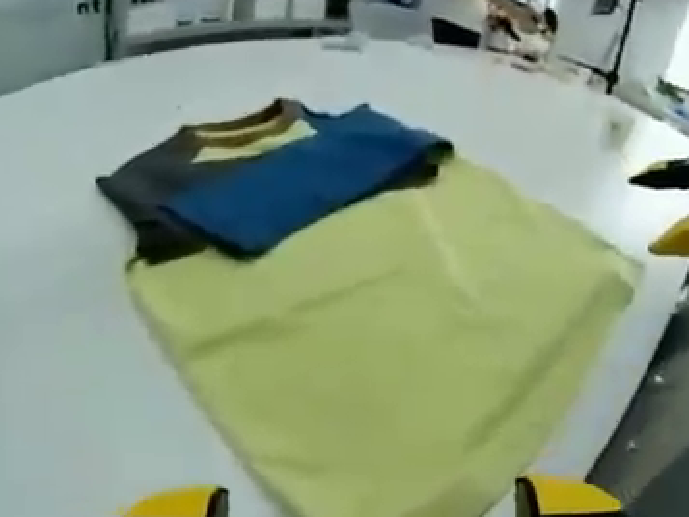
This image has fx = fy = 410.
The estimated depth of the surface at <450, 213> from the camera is 13.4 inches.
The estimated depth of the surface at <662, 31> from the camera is 140.3 inches.
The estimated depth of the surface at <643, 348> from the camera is 9.2 inches.
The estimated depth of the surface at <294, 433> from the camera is 6.6 inches.
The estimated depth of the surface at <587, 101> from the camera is 44.5 inches.
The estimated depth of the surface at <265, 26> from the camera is 83.5 inches.
